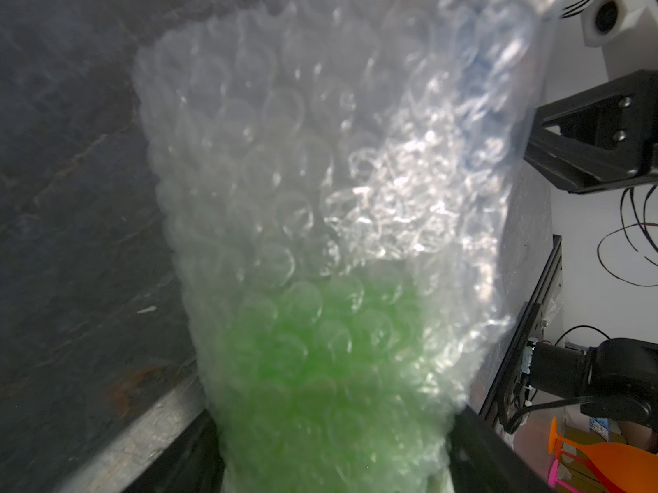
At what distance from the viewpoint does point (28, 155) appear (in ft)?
0.255

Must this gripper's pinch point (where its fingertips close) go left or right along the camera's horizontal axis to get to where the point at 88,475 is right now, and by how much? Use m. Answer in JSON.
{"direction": "left", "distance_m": 0.079}

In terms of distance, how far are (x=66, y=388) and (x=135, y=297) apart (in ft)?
0.097

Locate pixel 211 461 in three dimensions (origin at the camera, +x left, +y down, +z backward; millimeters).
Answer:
(34, 59, -80)

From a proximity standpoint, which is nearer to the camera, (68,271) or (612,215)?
(68,271)

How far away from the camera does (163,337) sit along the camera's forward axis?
0.101 m

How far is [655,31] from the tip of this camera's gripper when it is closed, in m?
0.311

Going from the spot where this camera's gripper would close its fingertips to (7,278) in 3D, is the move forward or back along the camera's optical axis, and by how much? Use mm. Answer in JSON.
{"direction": "back", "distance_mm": 19}

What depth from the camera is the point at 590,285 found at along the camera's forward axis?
577 millimetres

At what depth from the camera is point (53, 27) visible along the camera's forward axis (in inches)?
3.14

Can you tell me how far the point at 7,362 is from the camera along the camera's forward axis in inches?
3.02

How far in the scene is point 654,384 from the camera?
296 mm

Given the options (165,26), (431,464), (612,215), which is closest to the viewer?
(431,464)

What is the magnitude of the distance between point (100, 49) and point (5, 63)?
0.022 meters

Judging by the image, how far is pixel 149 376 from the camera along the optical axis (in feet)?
0.323

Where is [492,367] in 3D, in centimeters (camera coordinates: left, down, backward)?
(-20.3, 14.0, -33.6)

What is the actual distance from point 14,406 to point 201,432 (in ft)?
0.173

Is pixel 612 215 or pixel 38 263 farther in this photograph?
pixel 612 215

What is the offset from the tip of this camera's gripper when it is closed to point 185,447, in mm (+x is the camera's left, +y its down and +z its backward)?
(39, -3, 24)

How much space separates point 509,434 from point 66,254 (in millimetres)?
487

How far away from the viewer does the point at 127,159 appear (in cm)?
9.2

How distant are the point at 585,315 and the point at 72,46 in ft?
2.881

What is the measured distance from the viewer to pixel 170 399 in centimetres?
10.3

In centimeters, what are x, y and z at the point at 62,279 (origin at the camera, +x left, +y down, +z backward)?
(7.9, 0.9, -8.3)

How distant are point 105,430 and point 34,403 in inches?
0.83

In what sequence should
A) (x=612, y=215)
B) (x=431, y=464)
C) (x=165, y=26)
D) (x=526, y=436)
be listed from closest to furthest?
(x=431, y=464) < (x=165, y=26) < (x=526, y=436) < (x=612, y=215)

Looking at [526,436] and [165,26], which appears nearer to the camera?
[165,26]
